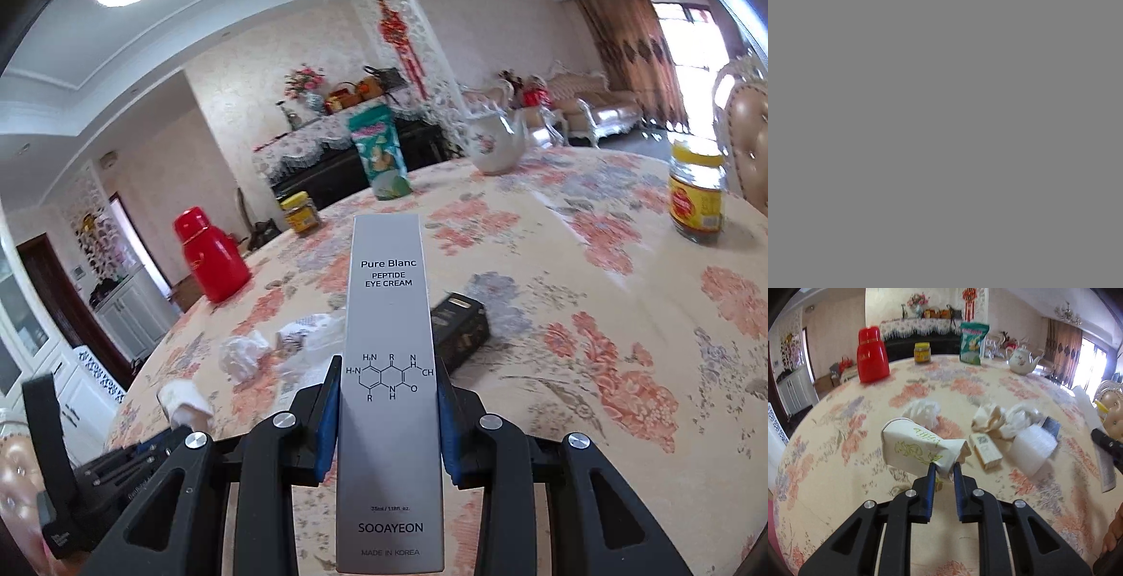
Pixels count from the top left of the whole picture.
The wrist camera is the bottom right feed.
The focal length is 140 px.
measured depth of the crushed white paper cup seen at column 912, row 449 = 130 millimeters
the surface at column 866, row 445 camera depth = 226 millimeters
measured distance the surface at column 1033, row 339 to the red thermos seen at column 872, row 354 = 5305 millimeters
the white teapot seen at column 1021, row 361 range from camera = 551 millimeters
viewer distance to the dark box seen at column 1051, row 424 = 226 millimeters
